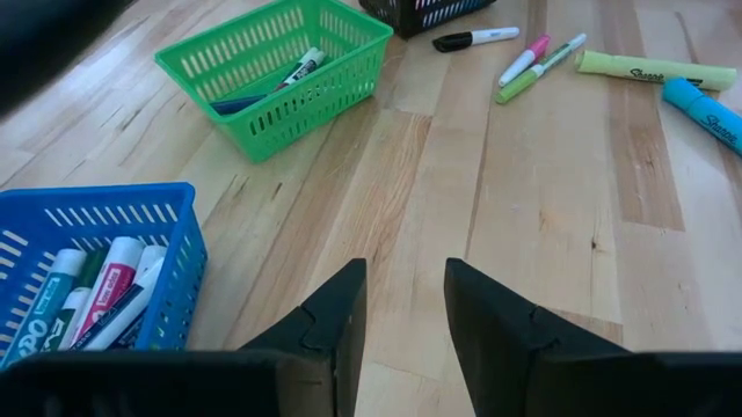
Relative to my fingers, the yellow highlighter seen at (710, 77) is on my right.
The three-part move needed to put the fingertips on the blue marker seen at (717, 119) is 9.6 in right, 1.0 in up and 7.4 in forward.
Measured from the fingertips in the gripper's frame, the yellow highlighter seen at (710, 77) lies 10.4 in right, 2.2 in up and 9.0 in forward.
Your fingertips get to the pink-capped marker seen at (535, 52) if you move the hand 5.3 in right, 3.0 in up and 10.7 in forward.
